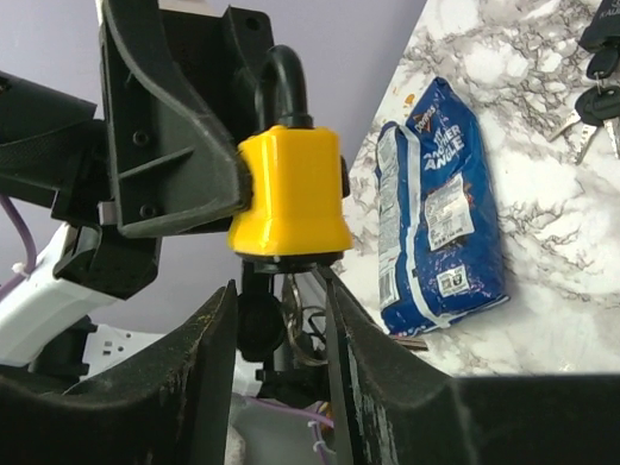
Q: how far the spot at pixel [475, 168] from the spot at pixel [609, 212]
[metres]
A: The distance is about 0.147 m.
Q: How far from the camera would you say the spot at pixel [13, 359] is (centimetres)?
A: Around 42.8 cm.
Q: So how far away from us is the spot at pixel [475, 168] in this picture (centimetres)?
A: I'd estimate 50.8 cm.
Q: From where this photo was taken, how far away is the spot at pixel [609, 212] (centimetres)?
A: Its depth is about 38.9 cm.
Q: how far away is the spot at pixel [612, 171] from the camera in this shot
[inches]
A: Roughly 15.6 in from the viewpoint.
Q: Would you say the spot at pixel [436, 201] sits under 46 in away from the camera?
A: Yes
